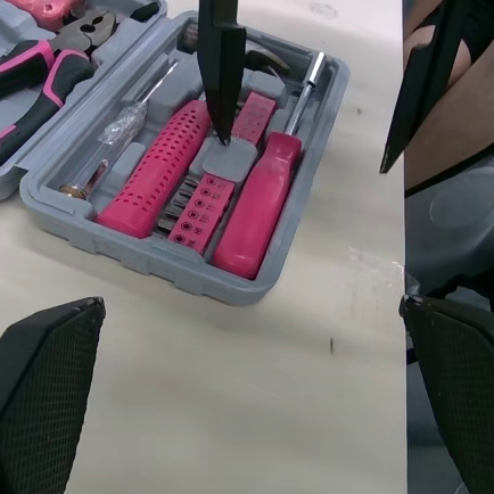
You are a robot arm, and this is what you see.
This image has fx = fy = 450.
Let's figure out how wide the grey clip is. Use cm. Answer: It measures about 2.2 cm.
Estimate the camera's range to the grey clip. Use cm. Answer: Somewhere near 21.0 cm.
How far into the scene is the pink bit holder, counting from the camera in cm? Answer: Estimated at 19.5 cm.
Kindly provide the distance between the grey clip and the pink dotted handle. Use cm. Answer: That's roughly 3.5 cm.
